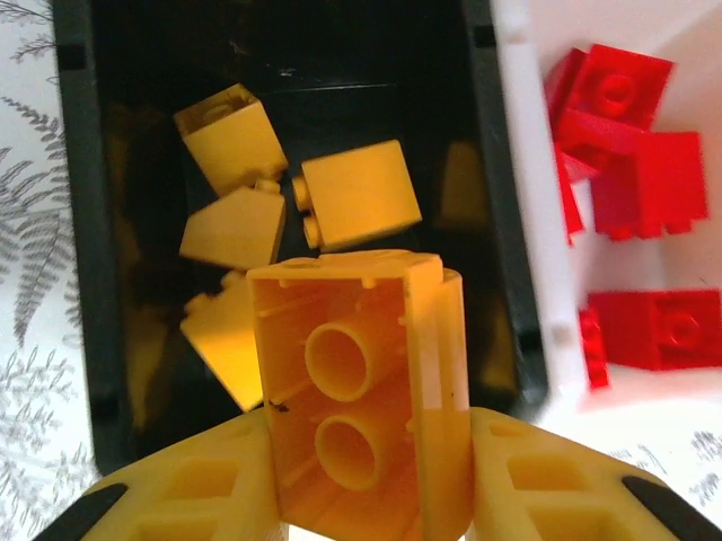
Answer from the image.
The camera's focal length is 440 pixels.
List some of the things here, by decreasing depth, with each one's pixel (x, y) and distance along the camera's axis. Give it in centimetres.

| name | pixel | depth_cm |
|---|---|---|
| black plastic tray | [329, 76] | 18.6 |
| red toy brick | [659, 186] | 18.1 |
| red toy brick | [560, 81] | 18.1 |
| red toy brick | [573, 221] | 17.5 |
| red toy brick | [615, 96] | 17.0 |
| red toy brick | [652, 330] | 16.5 |
| red toy brick | [593, 349] | 16.4 |
| white plastic container | [531, 35] | 13.0 |

